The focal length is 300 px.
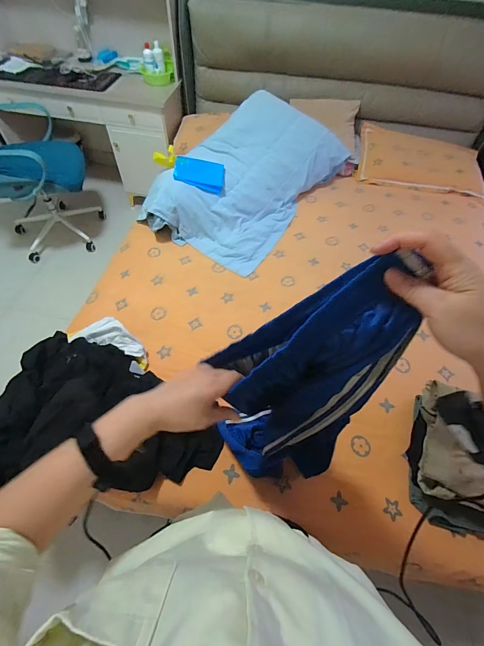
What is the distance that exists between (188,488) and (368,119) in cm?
203.0

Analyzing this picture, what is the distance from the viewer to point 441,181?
152.7 centimetres

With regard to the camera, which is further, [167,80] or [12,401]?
[167,80]

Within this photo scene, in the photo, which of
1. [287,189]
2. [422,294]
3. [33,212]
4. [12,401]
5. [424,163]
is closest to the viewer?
[422,294]

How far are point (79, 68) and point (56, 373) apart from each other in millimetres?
1804

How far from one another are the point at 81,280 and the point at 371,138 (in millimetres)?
1995

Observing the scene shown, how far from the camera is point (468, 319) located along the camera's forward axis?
9.34 inches

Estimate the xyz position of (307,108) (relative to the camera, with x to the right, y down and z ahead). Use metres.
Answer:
(0.358, -1.166, 1.618)

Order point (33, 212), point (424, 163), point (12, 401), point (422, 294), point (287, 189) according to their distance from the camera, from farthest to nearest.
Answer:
1. point (33, 212)
2. point (424, 163)
3. point (287, 189)
4. point (12, 401)
5. point (422, 294)

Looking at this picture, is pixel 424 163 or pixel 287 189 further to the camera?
pixel 424 163

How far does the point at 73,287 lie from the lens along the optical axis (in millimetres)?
1998

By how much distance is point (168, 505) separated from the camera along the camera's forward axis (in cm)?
76.7

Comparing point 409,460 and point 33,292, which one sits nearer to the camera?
point 409,460

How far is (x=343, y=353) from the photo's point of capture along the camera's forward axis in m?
0.353

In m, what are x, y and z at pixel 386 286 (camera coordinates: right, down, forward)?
(0.139, -0.036, 0.288)

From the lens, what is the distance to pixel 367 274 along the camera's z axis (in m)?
0.294

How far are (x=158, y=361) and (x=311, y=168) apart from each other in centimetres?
115.6

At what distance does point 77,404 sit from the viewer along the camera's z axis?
0.805m

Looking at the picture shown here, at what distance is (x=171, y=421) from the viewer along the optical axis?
1.236ft

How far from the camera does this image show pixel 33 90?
159.4 centimetres

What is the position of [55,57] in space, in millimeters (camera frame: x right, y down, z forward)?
(-1069, -1526, 1711)

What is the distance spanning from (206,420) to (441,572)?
0.810 m

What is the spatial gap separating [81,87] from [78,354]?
163.9 centimetres
